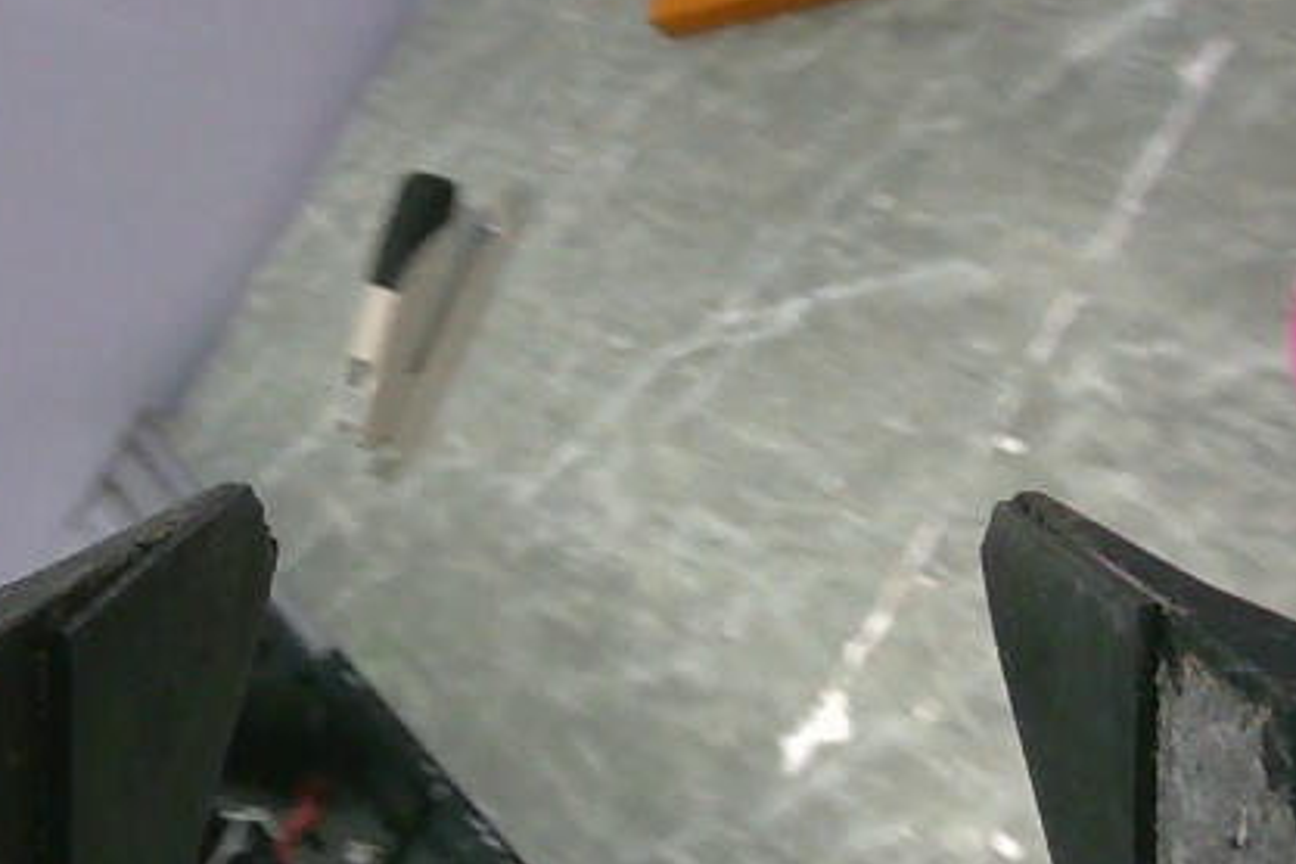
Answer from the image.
The stapler at [439, 250] measures 6.0 cm across.
The longest visible dimension of the stapler at [439, 250] is 13.6 cm.
